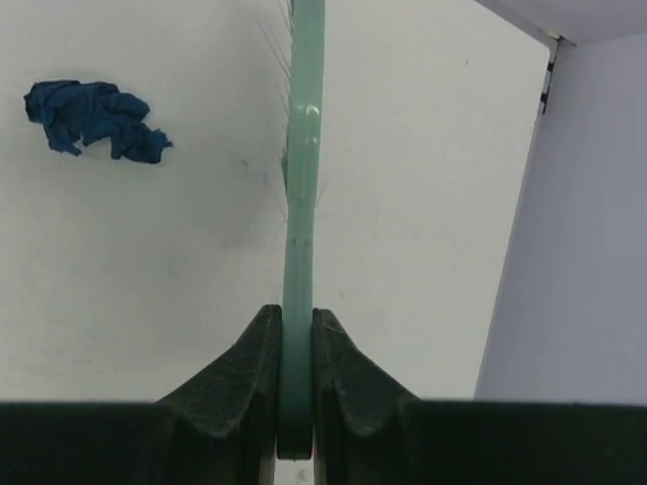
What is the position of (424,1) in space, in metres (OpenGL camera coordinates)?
(0.073, 0.175, -0.370)

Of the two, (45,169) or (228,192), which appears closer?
(45,169)

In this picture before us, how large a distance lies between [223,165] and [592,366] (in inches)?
14.16

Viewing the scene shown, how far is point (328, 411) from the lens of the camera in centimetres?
7.7

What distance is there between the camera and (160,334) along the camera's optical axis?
29.4 centimetres

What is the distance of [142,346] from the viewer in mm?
288

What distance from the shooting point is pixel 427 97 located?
1.264ft

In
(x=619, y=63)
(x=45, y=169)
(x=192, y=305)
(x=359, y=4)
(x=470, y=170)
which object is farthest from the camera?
(x=619, y=63)

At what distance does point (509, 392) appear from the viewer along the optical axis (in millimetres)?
498

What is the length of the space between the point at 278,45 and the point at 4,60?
149 millimetres

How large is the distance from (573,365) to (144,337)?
37.2 cm

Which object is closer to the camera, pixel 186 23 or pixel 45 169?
pixel 45 169

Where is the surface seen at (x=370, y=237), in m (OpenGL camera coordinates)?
(0.035, 0.004, -0.374)

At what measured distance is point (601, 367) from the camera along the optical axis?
0.435m

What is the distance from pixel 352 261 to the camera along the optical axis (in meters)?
0.368

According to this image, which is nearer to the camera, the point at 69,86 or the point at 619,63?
the point at 69,86

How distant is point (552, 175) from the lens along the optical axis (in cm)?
49.2

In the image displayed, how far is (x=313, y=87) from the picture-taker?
5.66 inches

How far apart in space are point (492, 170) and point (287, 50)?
0.720ft

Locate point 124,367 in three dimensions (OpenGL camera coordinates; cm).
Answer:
(-11.4, -7.2, -28.4)

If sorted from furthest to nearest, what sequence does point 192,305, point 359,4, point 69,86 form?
point 359,4 > point 192,305 > point 69,86

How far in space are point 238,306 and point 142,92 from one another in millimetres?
139

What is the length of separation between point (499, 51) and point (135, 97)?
12.00 inches
